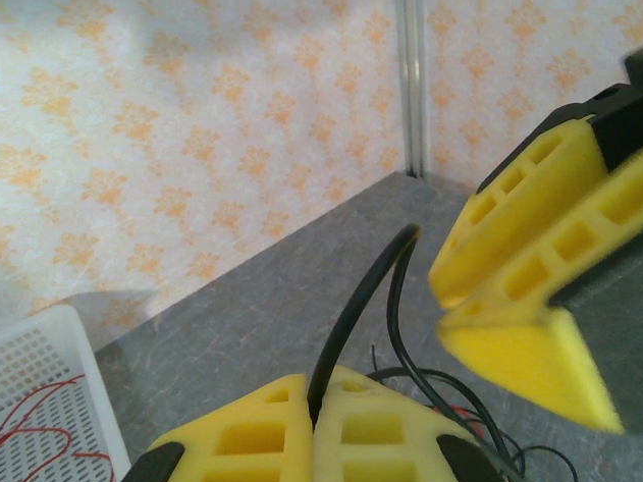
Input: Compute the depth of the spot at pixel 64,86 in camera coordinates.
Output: 45.3 cm
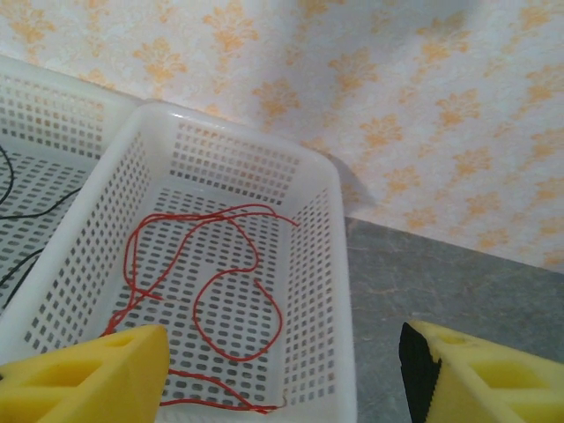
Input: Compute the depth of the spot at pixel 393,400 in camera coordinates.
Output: 39.4 cm
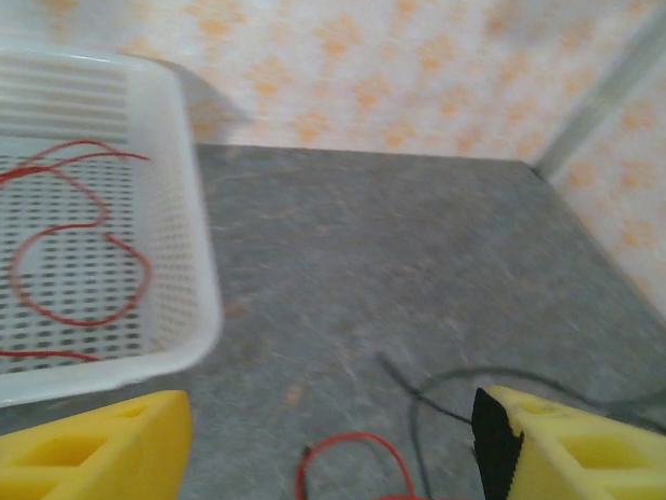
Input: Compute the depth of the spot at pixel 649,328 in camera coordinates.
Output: 59.3 cm
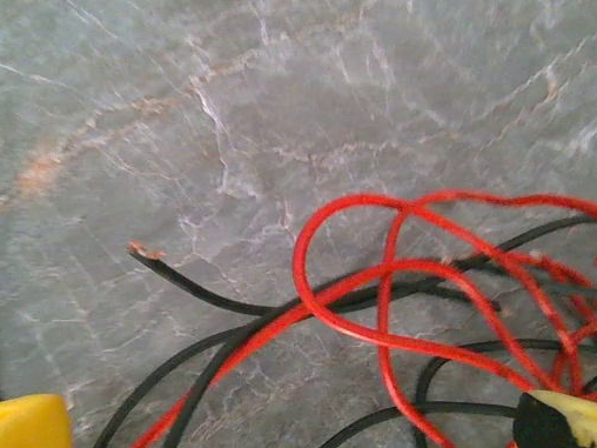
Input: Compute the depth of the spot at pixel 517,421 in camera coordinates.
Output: 9.2 cm
